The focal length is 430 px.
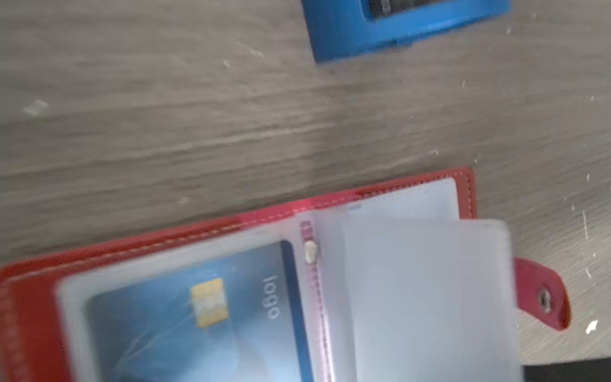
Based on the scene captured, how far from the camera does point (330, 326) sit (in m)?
0.141

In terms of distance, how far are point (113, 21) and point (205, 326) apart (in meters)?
0.079

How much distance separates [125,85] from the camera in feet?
0.378

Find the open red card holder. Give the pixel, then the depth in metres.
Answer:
[33, 358], 0.107 metres

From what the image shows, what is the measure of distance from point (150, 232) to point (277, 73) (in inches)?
2.26

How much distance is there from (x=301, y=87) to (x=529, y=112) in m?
0.125

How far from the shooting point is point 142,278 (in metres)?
0.117

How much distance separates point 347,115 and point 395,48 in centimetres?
3.3

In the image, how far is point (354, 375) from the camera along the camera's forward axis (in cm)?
14.0

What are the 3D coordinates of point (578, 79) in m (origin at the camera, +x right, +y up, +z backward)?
(0.148, 0.057, -0.220)

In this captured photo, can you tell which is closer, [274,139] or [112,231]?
[112,231]

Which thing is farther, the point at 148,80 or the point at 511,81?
the point at 511,81

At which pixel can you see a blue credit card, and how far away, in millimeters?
(187, 358), 122 millimeters

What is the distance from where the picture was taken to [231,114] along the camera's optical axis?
129 mm

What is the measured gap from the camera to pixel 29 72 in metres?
0.106

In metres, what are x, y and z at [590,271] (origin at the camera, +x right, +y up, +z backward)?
(0.163, -0.043, -0.230)

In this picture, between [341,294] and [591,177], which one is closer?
[341,294]

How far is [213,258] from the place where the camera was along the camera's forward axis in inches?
4.94

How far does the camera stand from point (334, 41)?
0.433 feet
